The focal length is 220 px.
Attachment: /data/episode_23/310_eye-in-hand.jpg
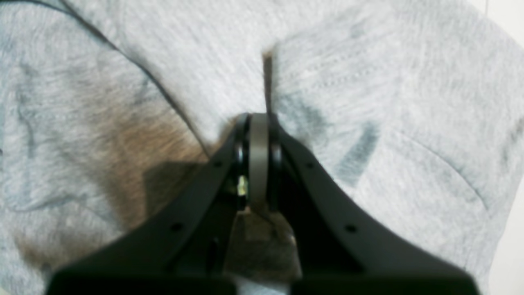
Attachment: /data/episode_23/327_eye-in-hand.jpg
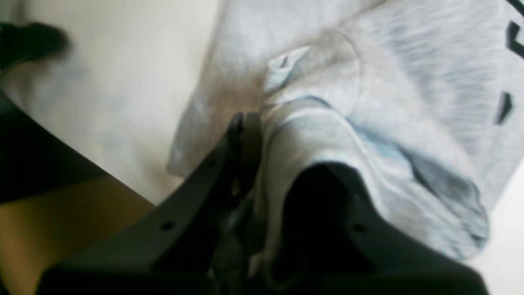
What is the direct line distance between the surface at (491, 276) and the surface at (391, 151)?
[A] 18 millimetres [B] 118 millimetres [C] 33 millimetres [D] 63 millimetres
B
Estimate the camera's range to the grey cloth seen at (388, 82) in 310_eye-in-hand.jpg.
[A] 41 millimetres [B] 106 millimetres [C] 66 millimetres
B
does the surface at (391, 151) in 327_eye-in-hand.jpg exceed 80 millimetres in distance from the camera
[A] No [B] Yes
B
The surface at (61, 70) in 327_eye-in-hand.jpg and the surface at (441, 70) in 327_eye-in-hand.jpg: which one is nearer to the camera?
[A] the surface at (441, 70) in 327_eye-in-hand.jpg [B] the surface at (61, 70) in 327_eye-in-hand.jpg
A
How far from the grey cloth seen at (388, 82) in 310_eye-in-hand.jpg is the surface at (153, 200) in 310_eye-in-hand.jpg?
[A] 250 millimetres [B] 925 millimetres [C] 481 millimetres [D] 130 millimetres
D
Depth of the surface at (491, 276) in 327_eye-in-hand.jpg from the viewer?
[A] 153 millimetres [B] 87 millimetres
A
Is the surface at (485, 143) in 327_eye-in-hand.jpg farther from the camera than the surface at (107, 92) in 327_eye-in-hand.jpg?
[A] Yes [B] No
B
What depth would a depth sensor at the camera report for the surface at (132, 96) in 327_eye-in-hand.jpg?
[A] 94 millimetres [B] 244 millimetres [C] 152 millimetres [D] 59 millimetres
B
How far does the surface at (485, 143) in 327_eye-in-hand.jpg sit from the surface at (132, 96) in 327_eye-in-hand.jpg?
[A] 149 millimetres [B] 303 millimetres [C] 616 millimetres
B
